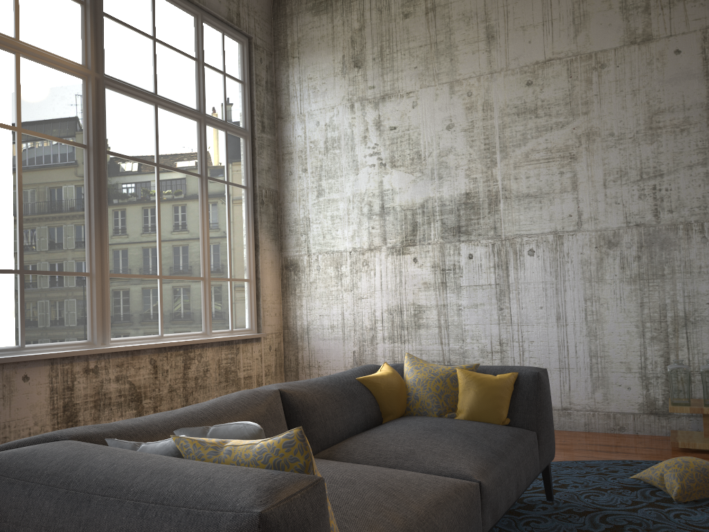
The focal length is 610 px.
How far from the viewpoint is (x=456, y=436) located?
3.01m

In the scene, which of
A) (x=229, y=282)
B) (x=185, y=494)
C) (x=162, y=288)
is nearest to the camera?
(x=185, y=494)

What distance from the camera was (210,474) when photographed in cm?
149

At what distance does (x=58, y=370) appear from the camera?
458cm

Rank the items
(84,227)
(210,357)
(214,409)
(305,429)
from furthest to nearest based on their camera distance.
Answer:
1. (210,357)
2. (84,227)
3. (305,429)
4. (214,409)

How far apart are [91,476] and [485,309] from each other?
4954mm

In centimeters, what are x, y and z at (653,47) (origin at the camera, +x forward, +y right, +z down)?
(547, 267, -212)

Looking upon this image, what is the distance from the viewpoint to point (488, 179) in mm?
6134

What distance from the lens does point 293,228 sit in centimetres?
718

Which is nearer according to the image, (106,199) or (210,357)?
(106,199)

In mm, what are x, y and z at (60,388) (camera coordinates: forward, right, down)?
(4588, -2197, 771)

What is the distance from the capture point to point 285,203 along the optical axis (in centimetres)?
724

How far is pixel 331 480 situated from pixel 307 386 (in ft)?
3.22

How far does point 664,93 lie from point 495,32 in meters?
1.71

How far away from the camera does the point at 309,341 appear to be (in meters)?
7.07

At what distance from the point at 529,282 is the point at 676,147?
172 centimetres

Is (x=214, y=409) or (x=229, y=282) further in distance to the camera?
(x=229, y=282)

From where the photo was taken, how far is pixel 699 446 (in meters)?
4.72

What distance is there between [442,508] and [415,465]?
1.58 ft

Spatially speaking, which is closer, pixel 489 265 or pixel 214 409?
pixel 214 409

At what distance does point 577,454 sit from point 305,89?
487 cm

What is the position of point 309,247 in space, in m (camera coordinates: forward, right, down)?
(7.08, -0.51, -0.44)

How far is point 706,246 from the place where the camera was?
17.2ft
